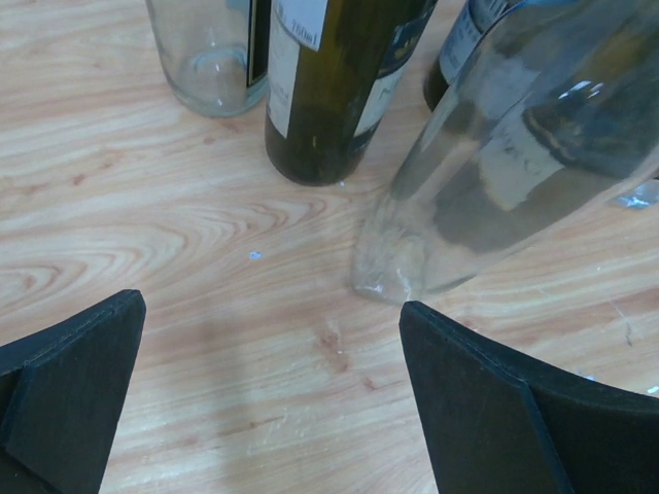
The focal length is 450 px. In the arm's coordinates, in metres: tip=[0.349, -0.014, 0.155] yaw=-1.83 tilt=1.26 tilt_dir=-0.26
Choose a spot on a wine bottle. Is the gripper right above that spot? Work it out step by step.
Wine bottle: at (343, 41)
Where the gripper would land: (268, 364)
Error right in the image ~ 0.028 m
Error up in the image ~ 0.116 m
Image right, in the arm's axes = (cos(yaw), sin(yaw)) = (cos(-1.83), sin(-1.83)) = (-0.256, -0.967)
Image up, in the arm's axes = (-sin(yaw), cos(yaw)) = (0.967, -0.256)
Move = error right * image right + error up * image up = 0.028 * (-0.256, -0.967) + 0.116 * (0.967, -0.256) = (0.105, -0.057) m
Target = tip + move = (0.349, -0.014) + (0.105, -0.057) = (0.454, -0.071) m
Length of the move = sqrt(0.105**2 + (-0.057)**2) = 0.119 m
Lined up (within 0.02 m)? 0.119 >= 0.02, so no
